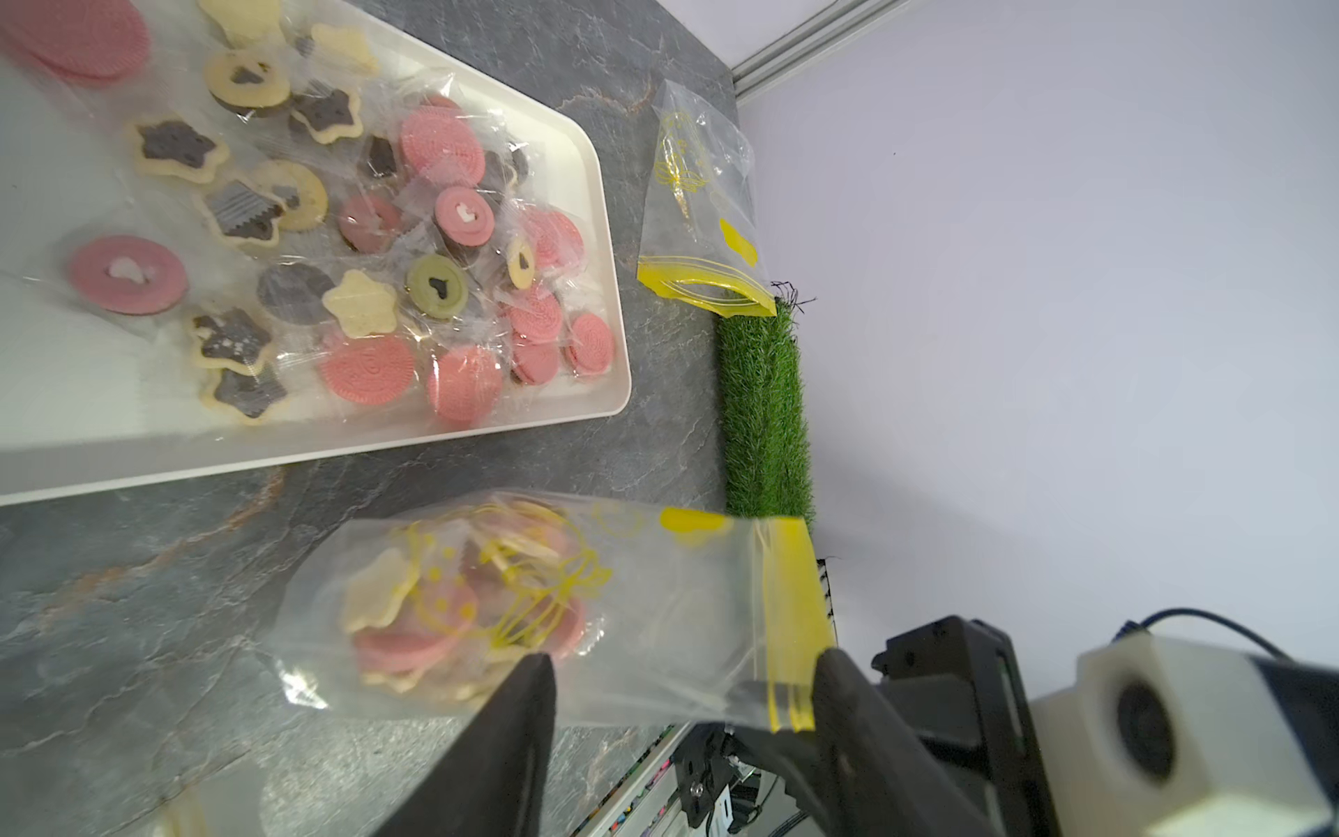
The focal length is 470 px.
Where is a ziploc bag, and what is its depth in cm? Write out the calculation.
Pixel: (699, 266)
Opposite edges: (705, 308), (725, 117)
Size in the image = sqrt((725 - 705)^2 + (308 - 117)^2) = 192 px
Real size: about 20.5 cm
Depth = focal length * real size / size in the image = 470 * 20.5 / 192 = 50.2 cm
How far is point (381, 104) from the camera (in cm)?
23.6
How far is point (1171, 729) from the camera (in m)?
0.092
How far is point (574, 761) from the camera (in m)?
0.338
